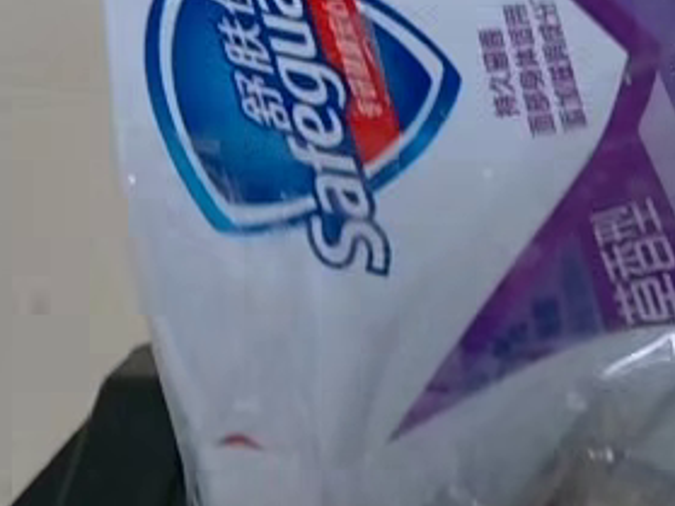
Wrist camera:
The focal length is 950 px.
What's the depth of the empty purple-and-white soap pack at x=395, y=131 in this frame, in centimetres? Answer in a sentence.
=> Along the camera's viewing axis, the empty purple-and-white soap pack at x=395, y=131 is 8.2 centimetres out.
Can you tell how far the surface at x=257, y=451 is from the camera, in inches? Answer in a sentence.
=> The surface at x=257, y=451 sits 2.6 inches from the camera.
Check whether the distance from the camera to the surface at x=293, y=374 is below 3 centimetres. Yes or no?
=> no
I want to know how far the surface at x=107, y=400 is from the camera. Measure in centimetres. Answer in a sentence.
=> The estimated depth of the surface at x=107, y=400 from the camera is 7.4 centimetres.
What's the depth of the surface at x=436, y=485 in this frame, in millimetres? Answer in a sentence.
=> The surface at x=436, y=485 has a depth from the camera of 66 millimetres.
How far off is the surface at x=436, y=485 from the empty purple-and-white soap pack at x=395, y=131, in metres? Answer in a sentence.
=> The vector from the empty purple-and-white soap pack at x=395, y=131 to the surface at x=436, y=485 has a length of 0.031 metres.
